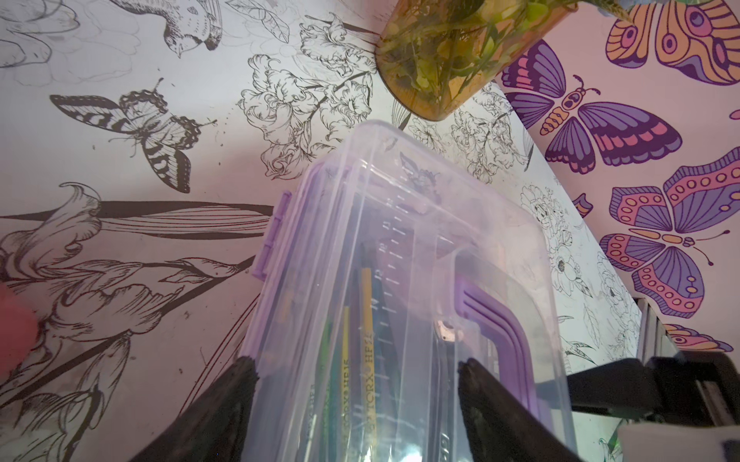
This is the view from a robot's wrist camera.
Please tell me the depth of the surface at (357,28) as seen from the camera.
35.7 centimeters

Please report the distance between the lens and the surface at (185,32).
23.1 centimeters

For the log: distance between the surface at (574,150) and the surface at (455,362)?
50.8 centimeters

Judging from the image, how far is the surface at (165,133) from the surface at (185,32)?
10.4 centimeters

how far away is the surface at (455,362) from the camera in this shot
21.1 centimeters

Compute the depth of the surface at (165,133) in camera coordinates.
19.6 centimeters

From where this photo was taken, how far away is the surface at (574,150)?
50.0 centimeters

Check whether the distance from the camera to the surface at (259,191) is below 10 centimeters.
no

